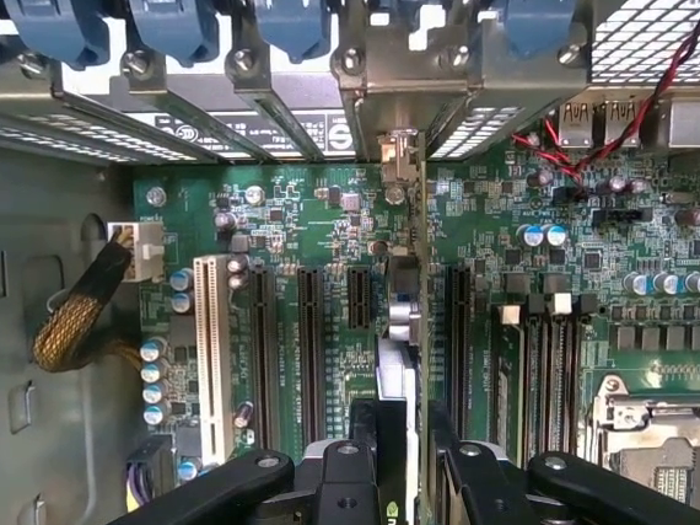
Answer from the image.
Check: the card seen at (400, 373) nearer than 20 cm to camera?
Yes.
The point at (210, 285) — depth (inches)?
7.7 in.
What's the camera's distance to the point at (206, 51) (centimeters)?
8.7 cm.
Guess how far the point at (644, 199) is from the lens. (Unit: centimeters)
19.6 cm.
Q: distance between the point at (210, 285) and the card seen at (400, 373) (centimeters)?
8.7 cm.
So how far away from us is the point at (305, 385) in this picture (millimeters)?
205 mm.
